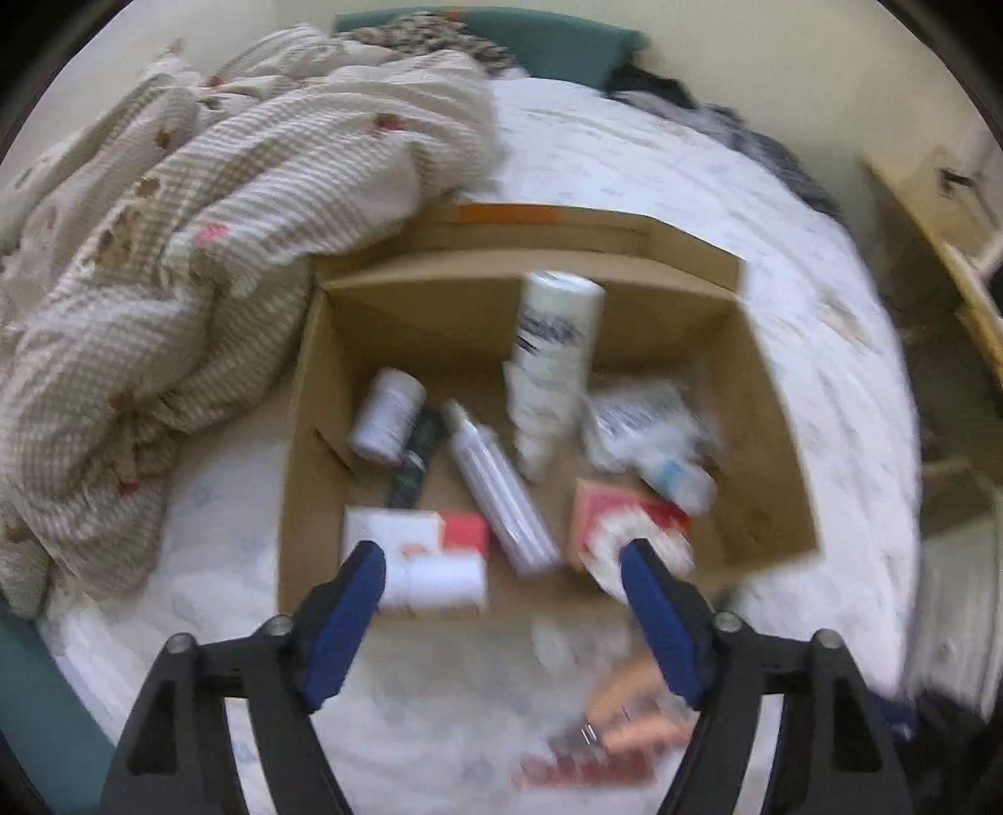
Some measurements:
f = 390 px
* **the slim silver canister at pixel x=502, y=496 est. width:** 3 cm
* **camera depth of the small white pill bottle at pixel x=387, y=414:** 24 cm
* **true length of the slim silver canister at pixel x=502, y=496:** 13 cm
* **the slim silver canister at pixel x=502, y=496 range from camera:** 23 cm
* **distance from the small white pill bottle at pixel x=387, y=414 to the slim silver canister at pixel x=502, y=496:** 9 cm
